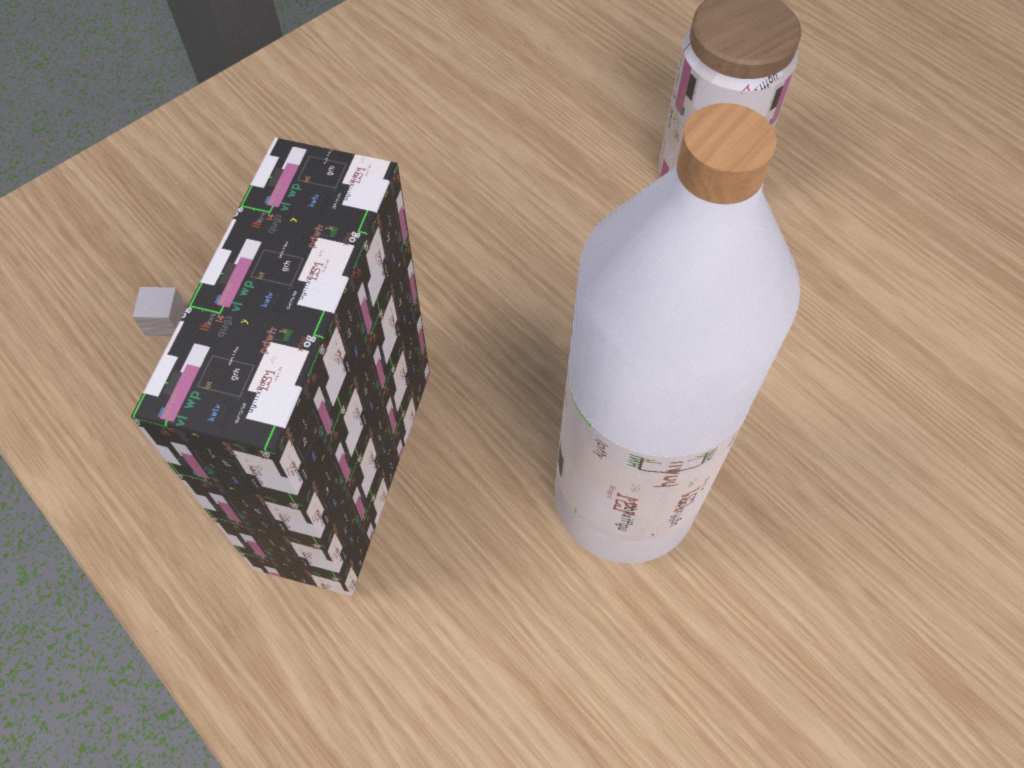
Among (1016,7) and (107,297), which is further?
(1016,7)

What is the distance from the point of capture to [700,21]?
580mm

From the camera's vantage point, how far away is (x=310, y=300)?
399 mm

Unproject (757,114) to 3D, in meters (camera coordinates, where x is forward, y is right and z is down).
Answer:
(0.307, 0.081, -0.089)

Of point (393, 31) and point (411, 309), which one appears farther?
point (393, 31)

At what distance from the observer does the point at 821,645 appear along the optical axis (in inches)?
20.93

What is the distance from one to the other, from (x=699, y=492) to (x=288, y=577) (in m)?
0.244

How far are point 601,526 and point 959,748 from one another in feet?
0.748

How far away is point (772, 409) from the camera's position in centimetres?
60.4

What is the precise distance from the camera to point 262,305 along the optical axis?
0.398 metres

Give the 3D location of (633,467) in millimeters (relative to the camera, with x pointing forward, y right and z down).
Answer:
(434, 57, 39)

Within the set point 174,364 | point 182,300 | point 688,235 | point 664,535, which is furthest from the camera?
point 182,300

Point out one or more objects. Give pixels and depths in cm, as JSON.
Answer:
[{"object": "bottle", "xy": [672, 339], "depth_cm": 34.4}, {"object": "box", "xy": [297, 366], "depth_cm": 38.3}]

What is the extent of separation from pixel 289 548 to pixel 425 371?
16.0 cm

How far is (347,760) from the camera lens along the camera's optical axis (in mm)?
502

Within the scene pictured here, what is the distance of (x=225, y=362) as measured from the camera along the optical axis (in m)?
0.384

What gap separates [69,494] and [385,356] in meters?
0.236

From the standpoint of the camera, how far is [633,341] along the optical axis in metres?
0.351
